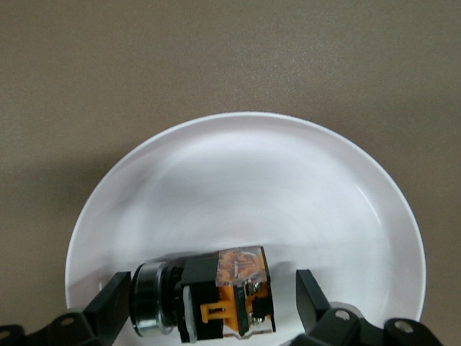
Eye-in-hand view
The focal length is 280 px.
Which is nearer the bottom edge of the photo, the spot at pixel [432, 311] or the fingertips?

The spot at pixel [432, 311].

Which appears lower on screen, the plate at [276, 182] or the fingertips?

The fingertips.

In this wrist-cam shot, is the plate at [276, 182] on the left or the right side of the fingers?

Right.

